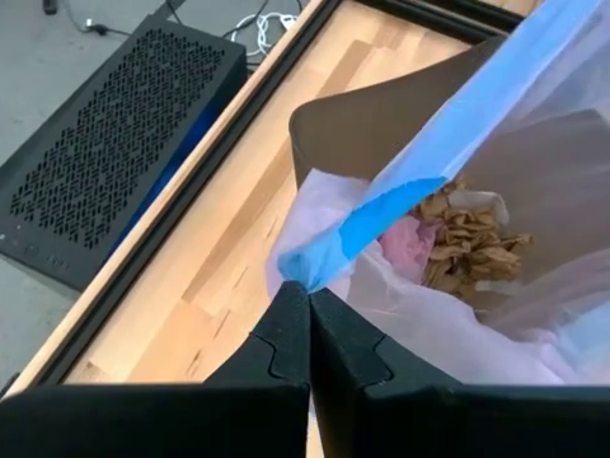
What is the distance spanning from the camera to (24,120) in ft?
4.715

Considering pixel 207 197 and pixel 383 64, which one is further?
pixel 383 64

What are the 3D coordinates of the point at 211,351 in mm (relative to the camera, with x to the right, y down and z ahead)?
(-98, 128, 420)

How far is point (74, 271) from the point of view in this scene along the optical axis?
0.630 metres

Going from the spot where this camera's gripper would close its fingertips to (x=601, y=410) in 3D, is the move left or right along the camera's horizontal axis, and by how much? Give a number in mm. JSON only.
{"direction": "right", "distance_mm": 24}

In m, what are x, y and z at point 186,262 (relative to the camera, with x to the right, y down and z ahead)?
(-0.135, 0.038, 0.457)

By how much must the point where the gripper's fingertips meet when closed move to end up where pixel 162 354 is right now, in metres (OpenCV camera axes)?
(-0.150, 0.109, 0.304)

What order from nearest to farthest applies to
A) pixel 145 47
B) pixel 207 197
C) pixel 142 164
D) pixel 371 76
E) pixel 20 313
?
1. pixel 207 197
2. pixel 371 76
3. pixel 142 164
4. pixel 145 47
5. pixel 20 313

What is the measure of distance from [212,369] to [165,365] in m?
0.048

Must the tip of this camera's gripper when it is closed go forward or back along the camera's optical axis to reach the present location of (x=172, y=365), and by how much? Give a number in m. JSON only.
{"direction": "forward", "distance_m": 0.301}

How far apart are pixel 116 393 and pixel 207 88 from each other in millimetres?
852

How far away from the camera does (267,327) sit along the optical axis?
0.253 ft

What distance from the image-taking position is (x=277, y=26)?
67.34 inches

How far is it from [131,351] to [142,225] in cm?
14.1

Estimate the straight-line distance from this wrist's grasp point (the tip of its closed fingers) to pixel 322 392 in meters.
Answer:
0.028

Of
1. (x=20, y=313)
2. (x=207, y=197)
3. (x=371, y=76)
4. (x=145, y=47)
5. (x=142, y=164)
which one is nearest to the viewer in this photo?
(x=207, y=197)

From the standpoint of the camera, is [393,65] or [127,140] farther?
[127,140]

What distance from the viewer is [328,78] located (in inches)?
23.12

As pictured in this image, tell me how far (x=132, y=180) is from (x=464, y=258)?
0.571m

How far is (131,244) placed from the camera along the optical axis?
1.464ft

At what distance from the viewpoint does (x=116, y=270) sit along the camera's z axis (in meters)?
0.431

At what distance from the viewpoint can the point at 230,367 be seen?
0.062m

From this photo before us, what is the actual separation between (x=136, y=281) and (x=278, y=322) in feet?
1.336

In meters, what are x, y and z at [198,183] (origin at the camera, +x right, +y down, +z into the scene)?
(-0.128, -0.054, 0.489)

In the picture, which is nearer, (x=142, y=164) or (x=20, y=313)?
(x=142, y=164)

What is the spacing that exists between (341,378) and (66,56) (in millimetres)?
1932

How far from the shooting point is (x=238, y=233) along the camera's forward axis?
1.571 feet
